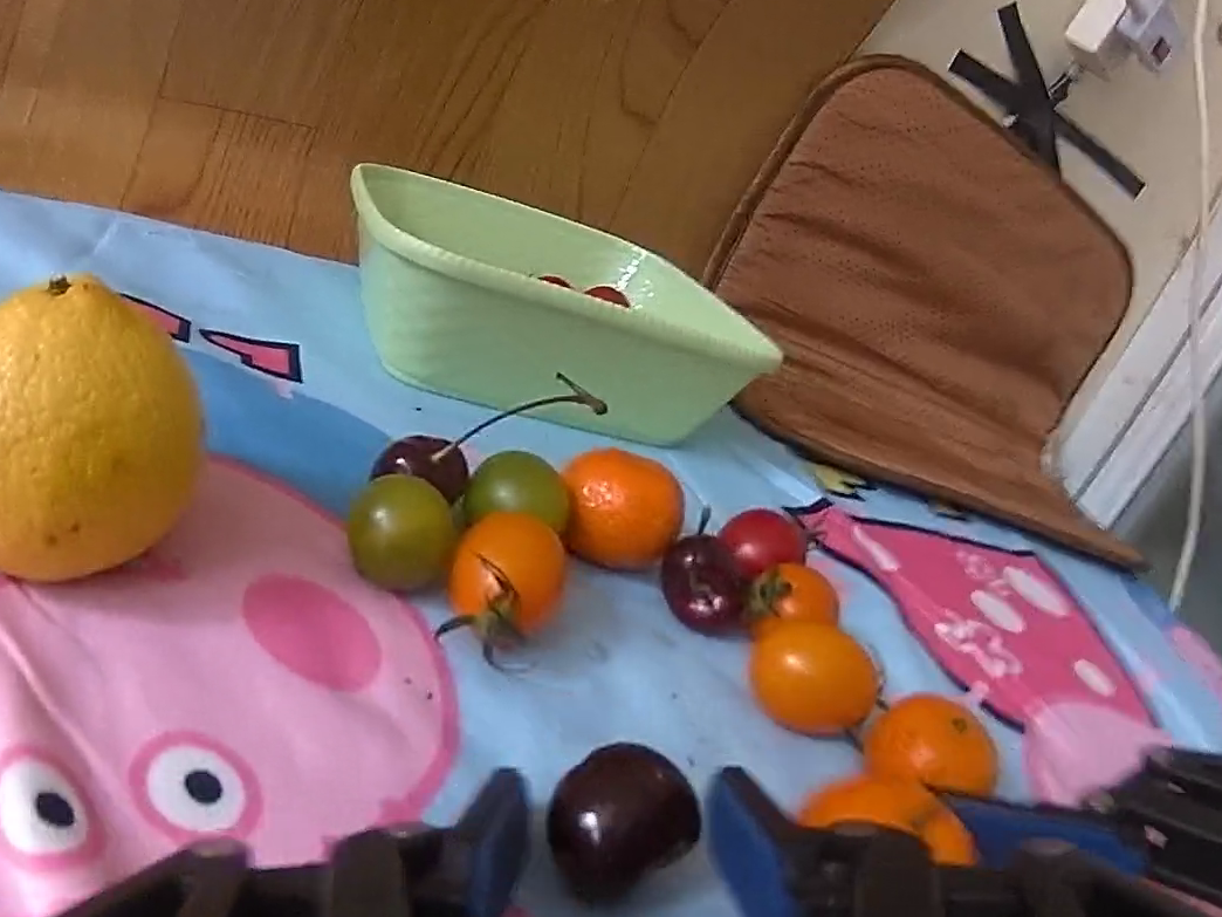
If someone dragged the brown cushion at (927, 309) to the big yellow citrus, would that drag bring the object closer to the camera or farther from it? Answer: closer
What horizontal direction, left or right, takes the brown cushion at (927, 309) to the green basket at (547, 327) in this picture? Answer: left
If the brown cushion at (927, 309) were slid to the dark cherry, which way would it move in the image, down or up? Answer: down
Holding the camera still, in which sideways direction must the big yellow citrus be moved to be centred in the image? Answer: right
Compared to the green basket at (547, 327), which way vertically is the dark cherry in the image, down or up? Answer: down
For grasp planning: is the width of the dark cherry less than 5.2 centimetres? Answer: yes
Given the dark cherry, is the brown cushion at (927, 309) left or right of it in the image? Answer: right
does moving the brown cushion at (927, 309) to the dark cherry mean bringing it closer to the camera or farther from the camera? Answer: closer
